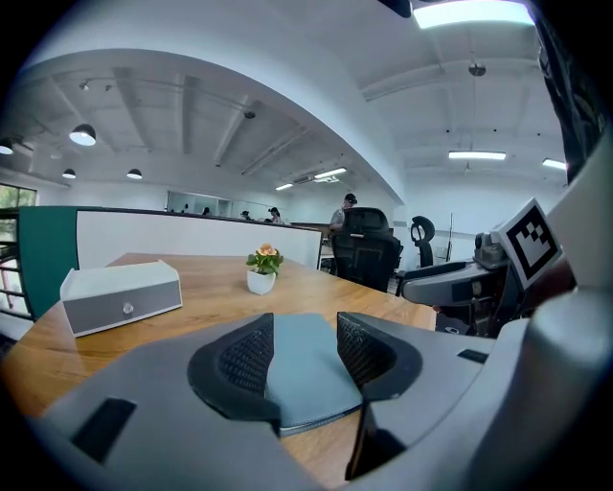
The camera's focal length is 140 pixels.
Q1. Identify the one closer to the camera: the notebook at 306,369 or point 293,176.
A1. the notebook at 306,369

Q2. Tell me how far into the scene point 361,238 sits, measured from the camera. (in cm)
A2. 92.7 cm

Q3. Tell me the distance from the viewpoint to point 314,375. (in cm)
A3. 16.4 cm

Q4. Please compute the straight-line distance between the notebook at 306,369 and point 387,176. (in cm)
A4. 331.9 cm

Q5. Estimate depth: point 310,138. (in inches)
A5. 128.3 in

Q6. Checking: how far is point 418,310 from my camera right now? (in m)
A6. 0.388 m

